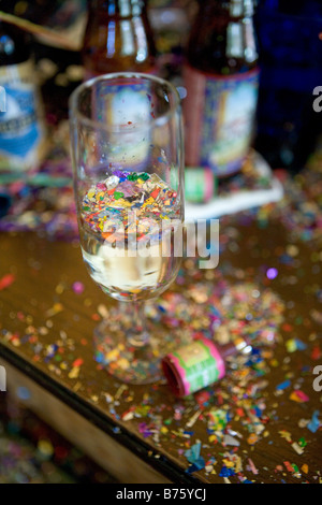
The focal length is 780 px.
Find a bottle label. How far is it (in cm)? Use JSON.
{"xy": [219, 118], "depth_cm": 51.9}
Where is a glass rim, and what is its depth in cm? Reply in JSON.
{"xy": [119, 75], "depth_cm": 41.8}
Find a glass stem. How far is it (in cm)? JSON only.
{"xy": [136, 325], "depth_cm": 46.5}
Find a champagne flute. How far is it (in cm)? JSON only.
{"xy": [130, 208], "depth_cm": 39.3}
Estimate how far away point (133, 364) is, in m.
0.452
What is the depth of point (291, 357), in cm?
45.4
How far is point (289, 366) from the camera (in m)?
0.449
